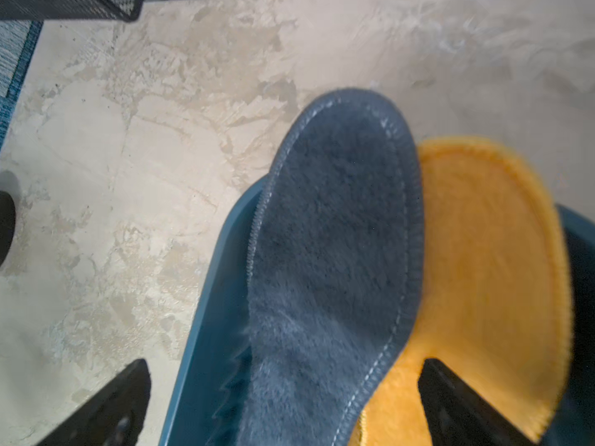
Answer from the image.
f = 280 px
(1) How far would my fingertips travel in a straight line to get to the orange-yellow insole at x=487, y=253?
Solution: From the end effector fingertips to the orange-yellow insole at x=487, y=253 it is 82 millimetres.
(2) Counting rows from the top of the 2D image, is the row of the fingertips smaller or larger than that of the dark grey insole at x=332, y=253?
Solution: The row number is larger for the fingertips.
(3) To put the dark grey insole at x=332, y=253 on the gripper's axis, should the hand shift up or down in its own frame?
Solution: In gripper coordinates, the vertical direction toward the dark grey insole at x=332, y=253 is up.
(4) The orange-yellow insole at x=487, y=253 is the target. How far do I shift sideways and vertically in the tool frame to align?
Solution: The alignment correction needed for the orange-yellow insole at x=487, y=253 in gripper coordinates is 71 millimetres right and 33 millimetres up.
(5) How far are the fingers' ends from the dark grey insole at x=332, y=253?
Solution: From the fingertips, the distance to the dark grey insole at x=332, y=253 comes to 51 millimetres.
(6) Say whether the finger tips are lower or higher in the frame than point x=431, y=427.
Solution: In the frame, the finger tips appear higher than point x=431, y=427.
